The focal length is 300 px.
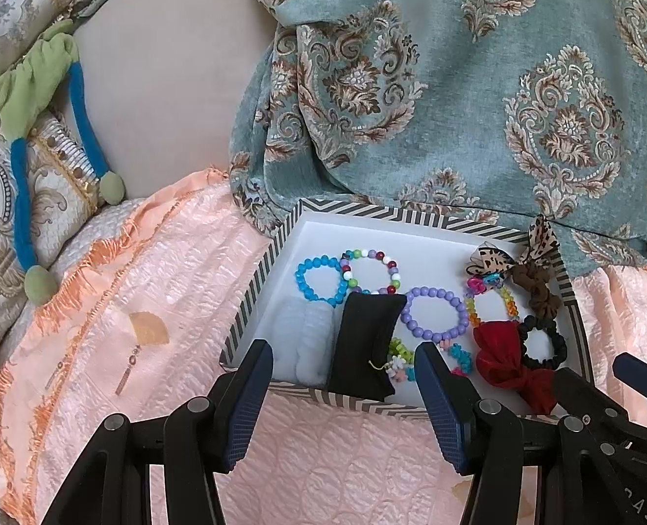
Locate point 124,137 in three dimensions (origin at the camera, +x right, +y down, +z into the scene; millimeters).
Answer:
(-421, -265, 496)

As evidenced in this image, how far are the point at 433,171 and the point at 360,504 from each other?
14.80 inches

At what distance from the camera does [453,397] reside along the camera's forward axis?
0.261ft

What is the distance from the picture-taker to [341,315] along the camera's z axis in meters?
0.264

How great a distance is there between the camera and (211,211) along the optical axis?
1.386 feet

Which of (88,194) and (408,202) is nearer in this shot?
(408,202)

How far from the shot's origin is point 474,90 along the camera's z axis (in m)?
0.306

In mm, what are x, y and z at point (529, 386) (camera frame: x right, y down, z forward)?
(171, 103, 195)

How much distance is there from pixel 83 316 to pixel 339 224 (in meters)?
0.358

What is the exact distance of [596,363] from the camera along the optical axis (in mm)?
204

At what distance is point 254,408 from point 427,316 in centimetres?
22.6

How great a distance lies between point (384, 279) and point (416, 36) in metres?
0.302

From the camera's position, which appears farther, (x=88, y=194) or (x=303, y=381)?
(x=88, y=194)

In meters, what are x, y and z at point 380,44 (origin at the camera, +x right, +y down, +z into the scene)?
(0.071, -0.300, 0.330)

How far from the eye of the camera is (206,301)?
0.317 meters

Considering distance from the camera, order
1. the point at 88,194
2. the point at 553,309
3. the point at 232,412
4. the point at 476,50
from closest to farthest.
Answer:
the point at 232,412
the point at 553,309
the point at 476,50
the point at 88,194

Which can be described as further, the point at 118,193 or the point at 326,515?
the point at 118,193

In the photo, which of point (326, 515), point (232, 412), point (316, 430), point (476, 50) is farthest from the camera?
point (476, 50)

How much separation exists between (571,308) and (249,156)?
43.6cm

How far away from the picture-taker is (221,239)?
387 mm

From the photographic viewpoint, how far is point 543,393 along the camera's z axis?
0.621 feet

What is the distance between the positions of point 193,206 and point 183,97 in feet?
0.684

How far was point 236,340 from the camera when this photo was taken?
24.9cm
